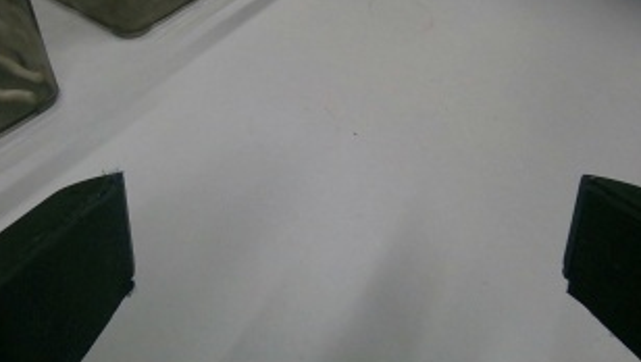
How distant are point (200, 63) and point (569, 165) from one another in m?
0.180

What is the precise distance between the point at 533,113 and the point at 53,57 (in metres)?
0.234

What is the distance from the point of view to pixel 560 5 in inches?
12.03

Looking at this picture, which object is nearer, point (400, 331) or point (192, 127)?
point (400, 331)

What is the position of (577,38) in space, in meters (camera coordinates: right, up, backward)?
(0.161, 0.090, -0.282)

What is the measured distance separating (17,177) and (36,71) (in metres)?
0.043

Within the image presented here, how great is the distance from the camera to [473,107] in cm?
22.6

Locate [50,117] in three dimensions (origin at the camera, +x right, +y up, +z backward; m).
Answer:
(-0.110, 0.026, -0.180)

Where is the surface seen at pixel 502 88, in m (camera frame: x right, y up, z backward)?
(0.096, 0.049, -0.239)

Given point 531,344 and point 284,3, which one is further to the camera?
point 284,3

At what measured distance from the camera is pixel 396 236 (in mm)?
173

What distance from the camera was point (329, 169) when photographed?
0.188 m

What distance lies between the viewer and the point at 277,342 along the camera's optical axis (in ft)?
0.468

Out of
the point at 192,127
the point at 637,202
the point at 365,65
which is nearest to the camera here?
the point at 637,202

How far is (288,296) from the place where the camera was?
0.152 m

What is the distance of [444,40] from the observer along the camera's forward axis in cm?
25.9

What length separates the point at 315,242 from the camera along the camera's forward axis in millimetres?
166

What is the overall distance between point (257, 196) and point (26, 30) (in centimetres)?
10.4

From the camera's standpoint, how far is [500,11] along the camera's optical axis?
0.945ft

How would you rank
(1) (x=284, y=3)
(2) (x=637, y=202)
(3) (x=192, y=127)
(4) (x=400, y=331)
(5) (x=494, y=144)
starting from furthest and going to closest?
(1) (x=284, y=3), (5) (x=494, y=144), (3) (x=192, y=127), (4) (x=400, y=331), (2) (x=637, y=202)

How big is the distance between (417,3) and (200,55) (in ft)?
0.468

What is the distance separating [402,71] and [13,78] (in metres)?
0.174
